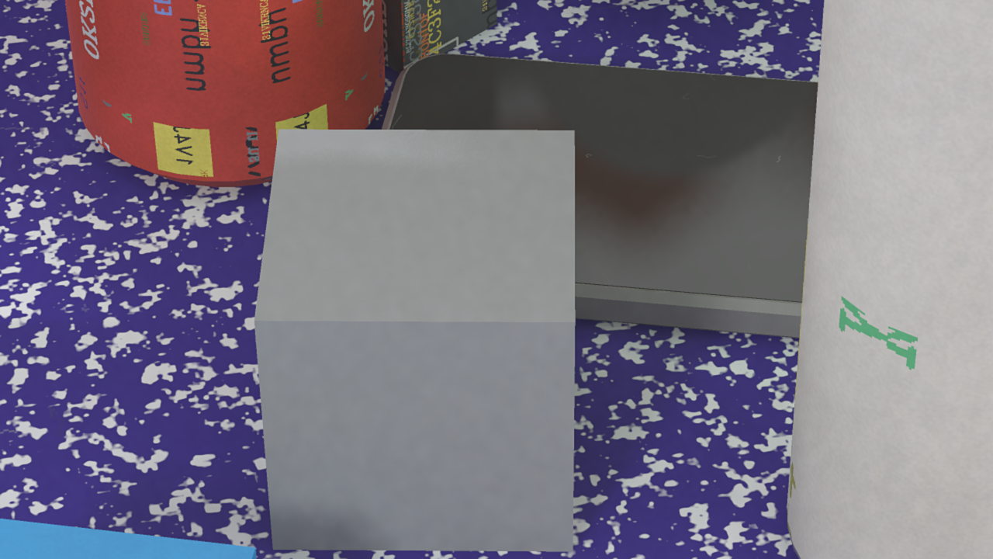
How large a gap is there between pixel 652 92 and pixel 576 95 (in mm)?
15

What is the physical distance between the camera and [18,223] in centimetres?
56.0

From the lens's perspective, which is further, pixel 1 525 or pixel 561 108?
pixel 561 108

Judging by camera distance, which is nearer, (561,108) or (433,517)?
(433,517)

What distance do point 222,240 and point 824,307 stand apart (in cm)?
15.0

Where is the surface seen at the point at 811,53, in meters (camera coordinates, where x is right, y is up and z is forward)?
(0.065, 0.046, 0.600)

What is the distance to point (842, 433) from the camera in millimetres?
454

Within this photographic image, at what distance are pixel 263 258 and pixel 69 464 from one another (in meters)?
0.06

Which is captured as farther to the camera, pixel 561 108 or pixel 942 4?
pixel 561 108

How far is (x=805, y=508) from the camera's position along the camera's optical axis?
473 mm

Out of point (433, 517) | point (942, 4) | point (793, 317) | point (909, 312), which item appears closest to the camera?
point (942, 4)

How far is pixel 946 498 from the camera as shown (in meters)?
0.45

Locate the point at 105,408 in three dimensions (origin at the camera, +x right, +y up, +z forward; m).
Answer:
(-0.069, -0.023, 0.519)

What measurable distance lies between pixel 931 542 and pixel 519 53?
0.596ft

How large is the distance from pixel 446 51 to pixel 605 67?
0.04 metres

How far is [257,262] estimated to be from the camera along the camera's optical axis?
1.804 feet

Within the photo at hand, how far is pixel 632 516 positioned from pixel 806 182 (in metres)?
0.09

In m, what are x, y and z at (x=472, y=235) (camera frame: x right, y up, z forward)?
(-0.004, 0.007, 0.475)

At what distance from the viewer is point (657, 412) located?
0.52 meters

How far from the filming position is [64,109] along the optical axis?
58.8 centimetres

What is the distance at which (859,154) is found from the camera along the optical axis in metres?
0.42

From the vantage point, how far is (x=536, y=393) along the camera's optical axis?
46.8 centimetres

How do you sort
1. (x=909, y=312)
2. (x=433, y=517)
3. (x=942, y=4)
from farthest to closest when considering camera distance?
(x=433, y=517) → (x=909, y=312) → (x=942, y=4)
